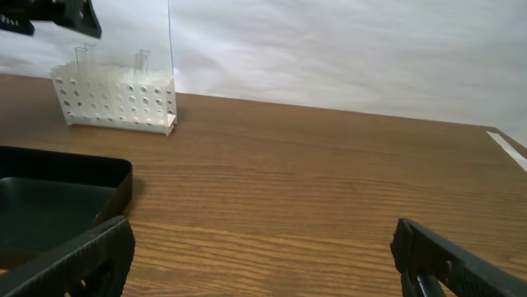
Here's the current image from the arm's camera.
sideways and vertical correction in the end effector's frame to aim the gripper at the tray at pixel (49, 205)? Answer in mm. 252 mm left / 131 mm down
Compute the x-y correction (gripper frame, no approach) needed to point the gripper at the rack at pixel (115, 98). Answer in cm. 25.1 cm left / 6.1 cm down
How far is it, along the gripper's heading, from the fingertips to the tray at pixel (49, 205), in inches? roughly 6.6 in
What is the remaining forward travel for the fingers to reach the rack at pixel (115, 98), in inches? roughly 14.1 in
